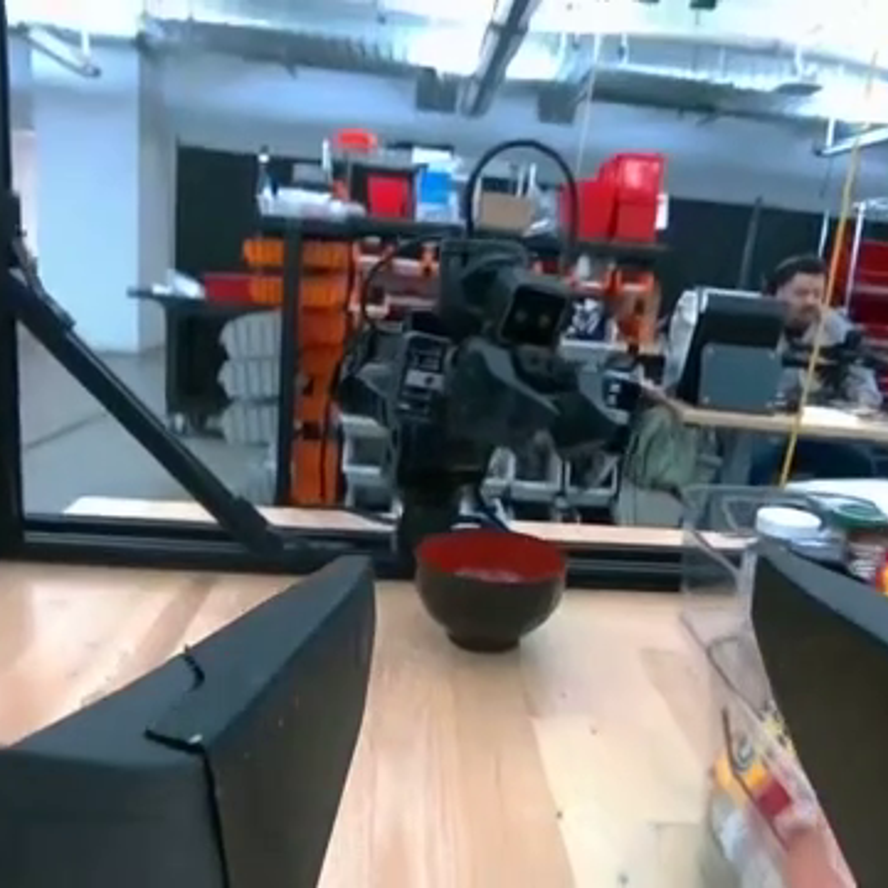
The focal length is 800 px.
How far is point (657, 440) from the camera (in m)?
2.718
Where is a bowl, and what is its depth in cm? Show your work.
Location: (467, 595)
Edge pixels: (417, 584), (560, 596)
Apparent size = √((560 - 417)² + (596 - 584)²) = 144 px
Real size ≈ 10.1 cm
Distance from the camera = focal length × real size / apparent size = 800 × 10.1 / 144 = 56.1 cm
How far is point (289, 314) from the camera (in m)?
2.661
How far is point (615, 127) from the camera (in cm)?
486.9
